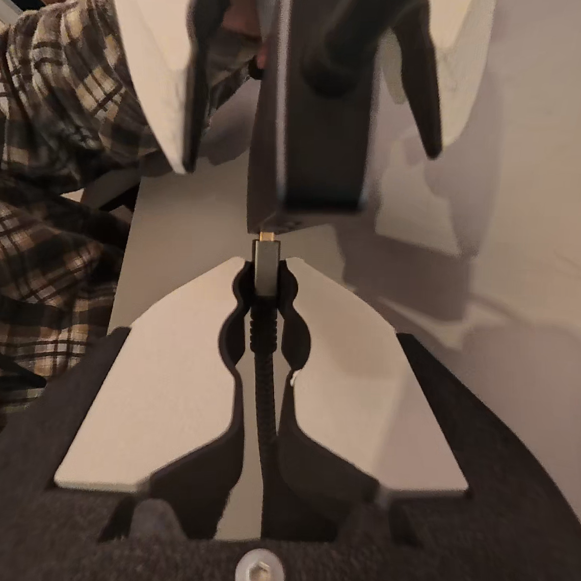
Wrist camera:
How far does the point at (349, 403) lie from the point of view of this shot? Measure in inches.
roughly 3.1in
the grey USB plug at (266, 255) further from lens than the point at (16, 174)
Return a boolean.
false
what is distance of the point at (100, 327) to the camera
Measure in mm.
roughly 366mm
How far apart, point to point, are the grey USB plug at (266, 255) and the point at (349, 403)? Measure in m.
roughly 0.053m
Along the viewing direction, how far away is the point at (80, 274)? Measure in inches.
roughly 14.8in
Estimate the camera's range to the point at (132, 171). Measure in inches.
roughly 18.7in
